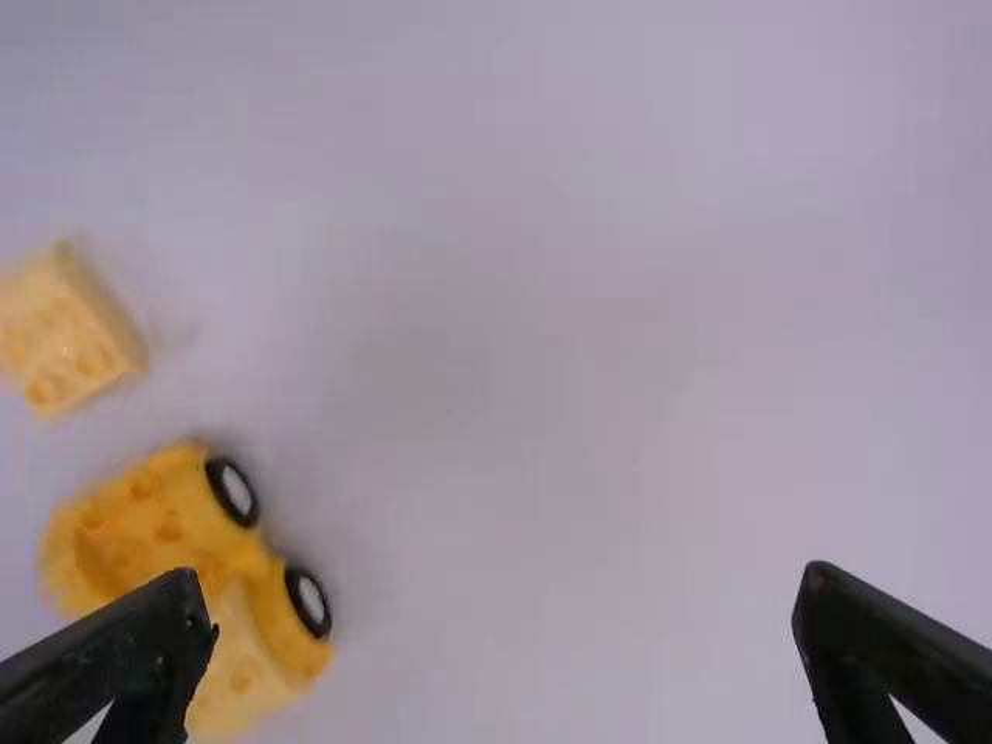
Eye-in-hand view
the block near 70,341 up/down offset (gripper frame): 0.4cm up
the block near 70,341 lateral offset from jaws: 13.0cm to the left
the yellow vehicle lateral displacement: 10.1cm to the left
gripper advance to level with the yellow vehicle: 8.2cm
tool tip to the block near 70,341 along axis: 9.7cm
